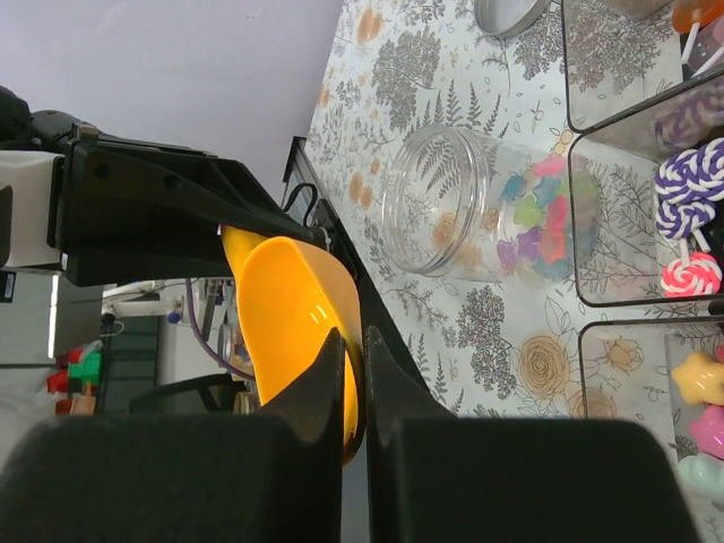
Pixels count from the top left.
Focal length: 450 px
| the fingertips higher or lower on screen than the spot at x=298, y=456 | higher |
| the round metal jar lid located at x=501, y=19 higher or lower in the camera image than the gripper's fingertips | higher |
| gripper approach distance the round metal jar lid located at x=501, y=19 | 291 mm |
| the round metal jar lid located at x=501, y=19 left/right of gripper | right |
